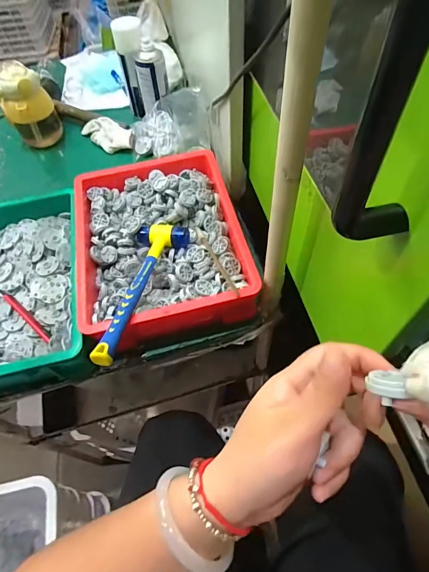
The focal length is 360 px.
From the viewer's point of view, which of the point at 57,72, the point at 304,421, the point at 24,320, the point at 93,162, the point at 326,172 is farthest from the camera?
the point at 57,72

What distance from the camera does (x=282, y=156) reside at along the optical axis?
350mm

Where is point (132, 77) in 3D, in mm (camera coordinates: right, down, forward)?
(-193, -490, 844)

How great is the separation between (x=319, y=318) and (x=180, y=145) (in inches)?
20.79

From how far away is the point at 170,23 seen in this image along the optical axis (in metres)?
1.085

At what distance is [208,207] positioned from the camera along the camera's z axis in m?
0.645

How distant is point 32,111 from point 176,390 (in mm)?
703

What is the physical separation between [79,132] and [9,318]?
0.554 meters

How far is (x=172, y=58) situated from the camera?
1.020m

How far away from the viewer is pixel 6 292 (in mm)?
594

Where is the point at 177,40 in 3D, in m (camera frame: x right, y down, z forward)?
(-0.115, -0.756, 1.107)

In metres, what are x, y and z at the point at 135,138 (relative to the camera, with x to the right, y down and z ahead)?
(-0.188, -0.351, 0.852)

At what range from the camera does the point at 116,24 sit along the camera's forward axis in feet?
2.542

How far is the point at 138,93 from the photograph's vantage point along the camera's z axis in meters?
0.865

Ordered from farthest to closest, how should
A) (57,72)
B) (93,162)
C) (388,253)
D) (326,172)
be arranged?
(57,72)
(93,162)
(326,172)
(388,253)

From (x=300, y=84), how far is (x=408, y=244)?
151 millimetres

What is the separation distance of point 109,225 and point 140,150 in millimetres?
281

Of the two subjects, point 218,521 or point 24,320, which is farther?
point 24,320

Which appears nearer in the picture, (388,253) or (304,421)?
(304,421)

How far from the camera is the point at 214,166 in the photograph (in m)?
0.679

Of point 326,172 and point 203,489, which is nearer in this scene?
point 203,489

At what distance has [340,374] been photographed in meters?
0.196

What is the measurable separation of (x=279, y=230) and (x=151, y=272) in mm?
231
